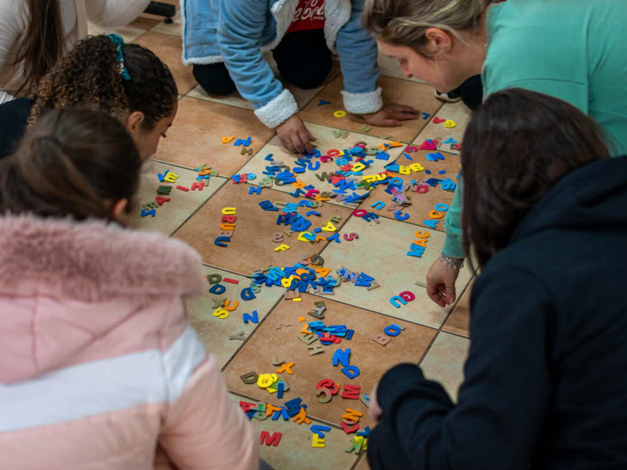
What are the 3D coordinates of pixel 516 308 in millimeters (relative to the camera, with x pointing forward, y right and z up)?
(861, 256, -93)

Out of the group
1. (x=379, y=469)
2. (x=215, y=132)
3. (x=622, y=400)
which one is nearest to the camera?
(x=622, y=400)

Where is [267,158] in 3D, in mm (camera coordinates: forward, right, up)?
(2512, -170, 282)

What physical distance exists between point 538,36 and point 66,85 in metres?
1.03

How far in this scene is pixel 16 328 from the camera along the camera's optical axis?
0.86 metres

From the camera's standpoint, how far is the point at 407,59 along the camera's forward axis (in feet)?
5.31

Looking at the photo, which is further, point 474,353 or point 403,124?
point 403,124

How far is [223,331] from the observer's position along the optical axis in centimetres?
183

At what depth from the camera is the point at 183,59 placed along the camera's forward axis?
2.84m

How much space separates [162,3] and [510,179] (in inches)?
113

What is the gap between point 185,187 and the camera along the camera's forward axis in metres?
2.38

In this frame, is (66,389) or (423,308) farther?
(423,308)

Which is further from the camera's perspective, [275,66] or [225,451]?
[275,66]

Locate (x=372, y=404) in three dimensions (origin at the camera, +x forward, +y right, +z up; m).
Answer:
(1.11, 0.10, -0.28)

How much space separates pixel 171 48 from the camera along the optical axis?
322 centimetres

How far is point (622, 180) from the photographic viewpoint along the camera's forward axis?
2.92 ft

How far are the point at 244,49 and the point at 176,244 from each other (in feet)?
5.69

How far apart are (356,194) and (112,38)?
970 mm

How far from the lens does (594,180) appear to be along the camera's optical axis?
882mm

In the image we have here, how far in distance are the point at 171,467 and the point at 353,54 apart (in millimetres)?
1943

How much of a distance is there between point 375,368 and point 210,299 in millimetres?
519

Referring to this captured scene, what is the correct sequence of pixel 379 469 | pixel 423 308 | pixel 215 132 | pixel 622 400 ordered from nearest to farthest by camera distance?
pixel 622 400
pixel 379 469
pixel 423 308
pixel 215 132

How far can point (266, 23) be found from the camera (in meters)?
2.62
